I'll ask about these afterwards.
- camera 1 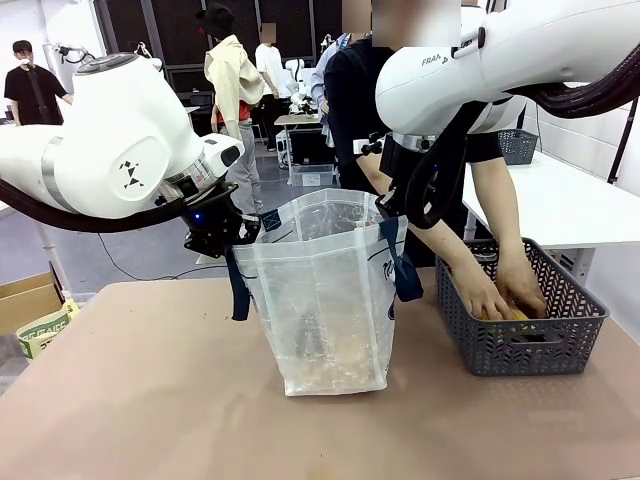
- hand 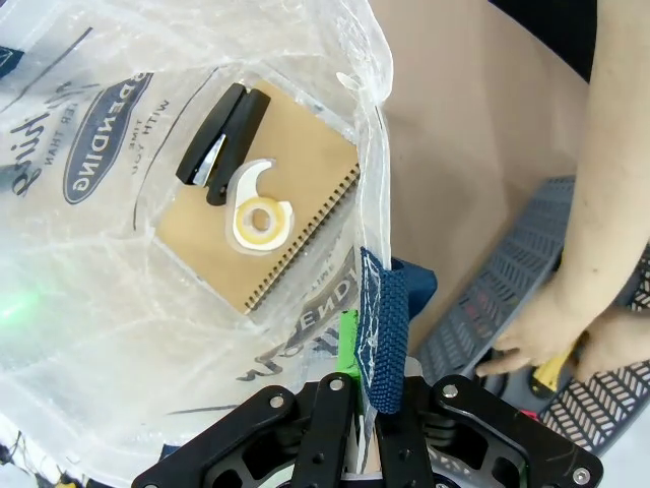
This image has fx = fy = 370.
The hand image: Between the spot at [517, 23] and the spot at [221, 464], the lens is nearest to the spot at [221, 464].
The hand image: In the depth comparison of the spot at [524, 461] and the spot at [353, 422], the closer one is the spot at [524, 461].
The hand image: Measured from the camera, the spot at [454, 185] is 14.3 in away.
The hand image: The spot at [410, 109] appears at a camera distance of 13.8 in.
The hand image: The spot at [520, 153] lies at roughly 13.7 in from the camera.
